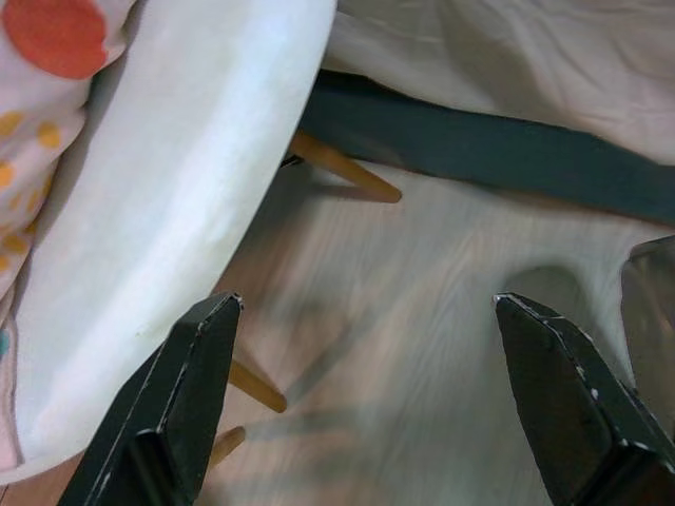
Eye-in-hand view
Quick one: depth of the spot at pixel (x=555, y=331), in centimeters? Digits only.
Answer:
8.6
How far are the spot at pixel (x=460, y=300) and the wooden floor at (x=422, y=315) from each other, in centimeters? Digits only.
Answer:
6.4
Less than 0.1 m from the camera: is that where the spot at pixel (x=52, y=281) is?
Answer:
No
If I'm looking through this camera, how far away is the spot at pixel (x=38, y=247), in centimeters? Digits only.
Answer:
24.5
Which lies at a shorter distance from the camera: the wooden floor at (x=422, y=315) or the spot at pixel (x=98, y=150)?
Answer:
spot at pixel (x=98, y=150)
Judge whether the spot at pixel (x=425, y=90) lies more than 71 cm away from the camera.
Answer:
No
